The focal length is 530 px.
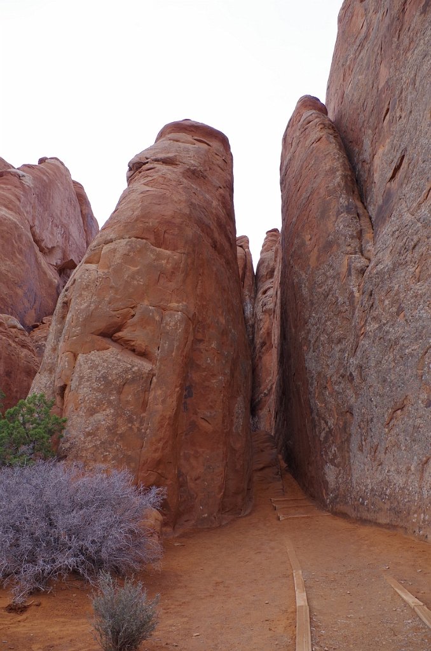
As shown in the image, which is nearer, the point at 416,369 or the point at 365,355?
the point at 416,369

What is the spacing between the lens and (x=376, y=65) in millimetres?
13203

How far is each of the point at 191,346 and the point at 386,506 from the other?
455cm

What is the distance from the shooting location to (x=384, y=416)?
8.99 meters

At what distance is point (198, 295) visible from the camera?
11.0 meters

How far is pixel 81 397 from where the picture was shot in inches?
366

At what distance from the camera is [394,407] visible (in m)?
8.73

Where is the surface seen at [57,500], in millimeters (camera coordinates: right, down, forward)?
(-1929, 2139, 6418)

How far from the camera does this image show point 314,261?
1279cm

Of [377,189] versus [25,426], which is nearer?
[25,426]

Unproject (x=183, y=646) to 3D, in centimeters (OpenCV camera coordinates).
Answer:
(-27, 269, 440)

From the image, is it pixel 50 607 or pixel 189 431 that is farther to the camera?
pixel 189 431

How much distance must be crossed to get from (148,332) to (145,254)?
1.74 metres

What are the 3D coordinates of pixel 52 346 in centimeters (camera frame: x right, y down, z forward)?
(-338, 43, 1091)

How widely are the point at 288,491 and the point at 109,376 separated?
610 centimetres

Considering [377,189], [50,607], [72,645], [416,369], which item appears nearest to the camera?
[72,645]

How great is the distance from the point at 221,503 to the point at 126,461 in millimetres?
2444

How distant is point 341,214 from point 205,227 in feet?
10.5

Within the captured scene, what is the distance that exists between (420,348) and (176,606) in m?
5.19

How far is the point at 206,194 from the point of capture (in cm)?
1368

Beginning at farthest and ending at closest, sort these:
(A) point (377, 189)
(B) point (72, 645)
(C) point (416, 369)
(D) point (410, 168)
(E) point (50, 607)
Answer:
(A) point (377, 189), (D) point (410, 168), (C) point (416, 369), (E) point (50, 607), (B) point (72, 645)

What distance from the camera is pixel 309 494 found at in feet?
40.3

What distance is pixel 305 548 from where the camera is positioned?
27.1 ft
